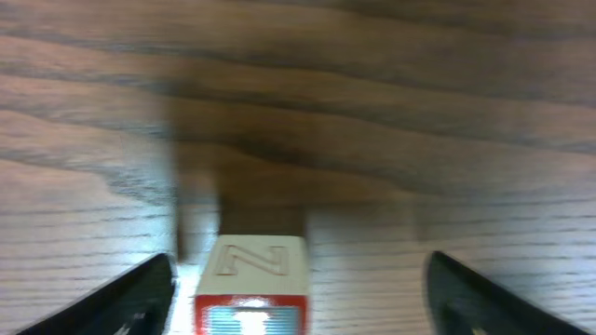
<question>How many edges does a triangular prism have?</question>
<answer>A triangular prism has nine edges.</answer>
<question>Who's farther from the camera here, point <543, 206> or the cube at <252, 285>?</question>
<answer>Point <543, 206> is farther.</answer>
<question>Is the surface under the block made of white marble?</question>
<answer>No, it looks like dark brown wood.</answer>
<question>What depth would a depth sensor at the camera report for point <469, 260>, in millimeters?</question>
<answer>Somewhere near 110 millimetres.</answer>
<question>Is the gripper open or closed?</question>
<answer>The gripper is open, with its two dark fingers spread apart.</answer>
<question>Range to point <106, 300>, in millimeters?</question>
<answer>It's 66 millimetres away.</answer>
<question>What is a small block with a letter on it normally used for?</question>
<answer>Playing and learning letters</answer>
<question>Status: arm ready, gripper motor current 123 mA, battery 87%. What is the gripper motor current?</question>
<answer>123 mA</answer>
